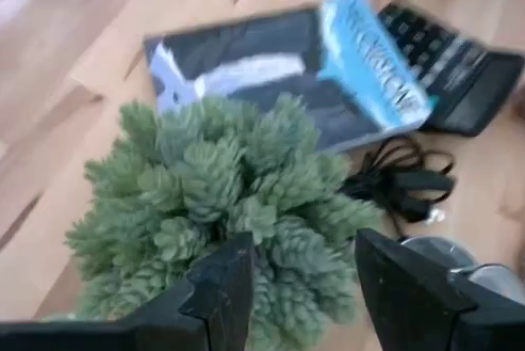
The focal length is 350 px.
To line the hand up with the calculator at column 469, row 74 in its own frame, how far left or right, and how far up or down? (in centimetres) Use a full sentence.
Aligning the claw with the calculator at column 469, row 74 in the tool frame takes 17.0 cm to the right and 4.7 cm up.

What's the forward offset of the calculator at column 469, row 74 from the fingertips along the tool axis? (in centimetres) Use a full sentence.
Counting only the direction the gripper points, the calculator at column 469, row 74 is ahead of the jaw tips by 23.4 cm.

